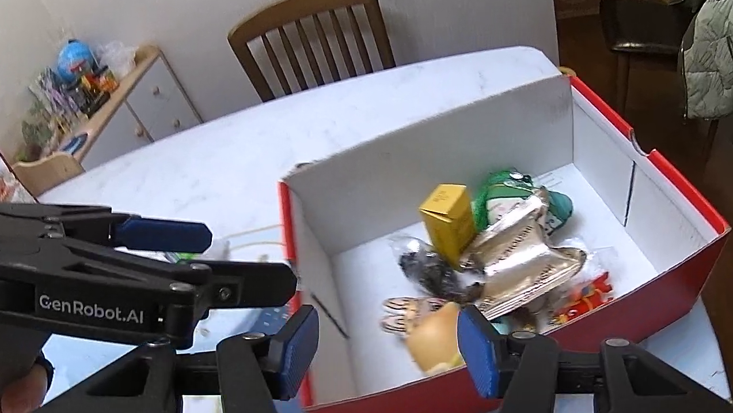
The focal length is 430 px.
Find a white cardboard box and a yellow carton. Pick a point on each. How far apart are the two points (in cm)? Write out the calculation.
White cardboard box: at (342, 205), depth ~ 39.3 cm
Yellow carton: at (445, 210), depth ~ 32.5 cm
Difference in the image plane ~ 8.5 cm
Depth difference = 39.3 - 32.5 = 6.8 cm
Distance = sqrt(difference in the image plane**2 + depth difference**2) = sqrt(8.5**2 + 6.8**2) = 10.9 cm
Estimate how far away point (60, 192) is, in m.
0.789
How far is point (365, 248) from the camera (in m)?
0.425
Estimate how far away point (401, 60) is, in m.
1.361
